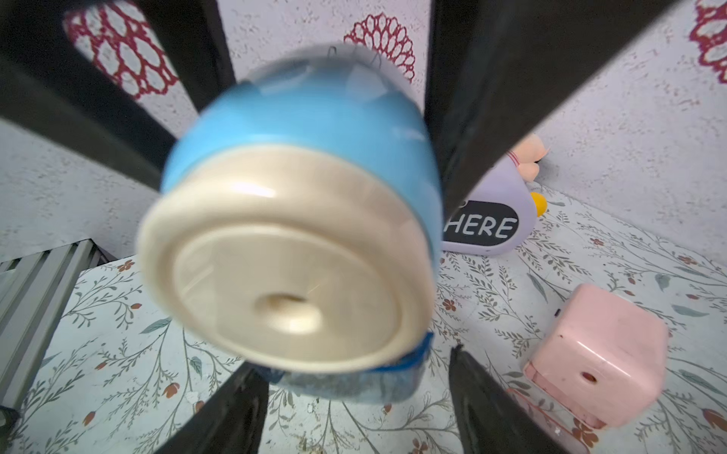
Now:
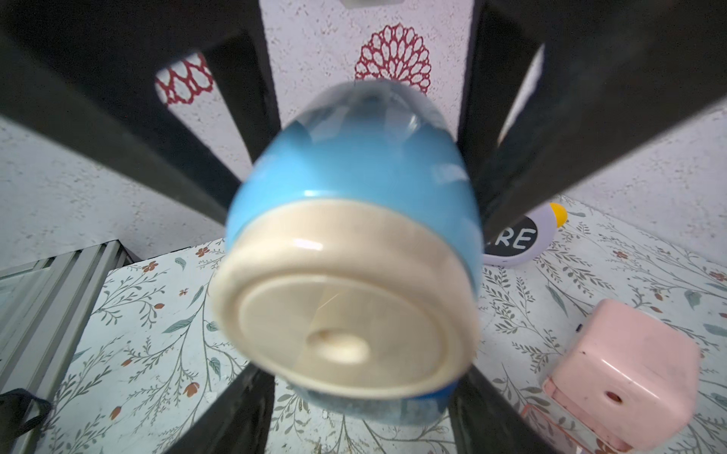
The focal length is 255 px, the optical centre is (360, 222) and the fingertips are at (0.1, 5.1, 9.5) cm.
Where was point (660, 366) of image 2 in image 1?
[631, 346]
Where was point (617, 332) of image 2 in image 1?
[593, 315]
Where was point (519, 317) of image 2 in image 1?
[502, 305]
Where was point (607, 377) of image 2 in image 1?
[583, 358]
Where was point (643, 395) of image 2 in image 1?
[615, 374]
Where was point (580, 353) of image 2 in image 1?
[557, 336]
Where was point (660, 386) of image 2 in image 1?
[631, 365]
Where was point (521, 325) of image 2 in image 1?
[503, 313]
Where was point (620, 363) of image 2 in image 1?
[594, 344]
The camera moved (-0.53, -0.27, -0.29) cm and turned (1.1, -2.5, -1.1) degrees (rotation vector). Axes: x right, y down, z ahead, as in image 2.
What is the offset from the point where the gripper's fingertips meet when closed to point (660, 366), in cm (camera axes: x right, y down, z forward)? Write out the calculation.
Same point in image 1: (631, 346)
Lens distortion: small
With the camera's turn undone = (631, 346) rotated by (-1.1, 2.5, 1.1) degrees = (656, 364)
Disparity in x = 656 - 660 = -4 px, too small to triangulate
Estimated depth ~ 15.2 cm
Right of the camera ~ 18.0 cm
Down from the camera ~ 8.1 cm
Offset = (right, down, depth) - fingertips = (18.0, 8.1, 15.2) - (0.1, 5.1, 9.5) = (17.9, 3.0, 5.7) cm
Is that point where the fingertips would close? no
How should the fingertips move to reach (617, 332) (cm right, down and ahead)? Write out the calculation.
Same point in image 1: (593, 315)
Lens distortion: small
With the camera's turn undone = (593, 315) rotated by (-1.1, 2.5, 1.1) degrees = (614, 329)
Disparity in x = 614 - 617 = -3 px, too small to triangulate
Estimated depth ~ 17.0 cm
Right of the camera ~ 17.3 cm
Down from the camera ~ 6.9 cm
Offset = (right, down, depth) - fingertips = (17.3, 6.9, 17.0) - (0.1, 5.1, 9.5) = (17.2, 1.8, 7.5) cm
Is that point where the fingertips would close? no
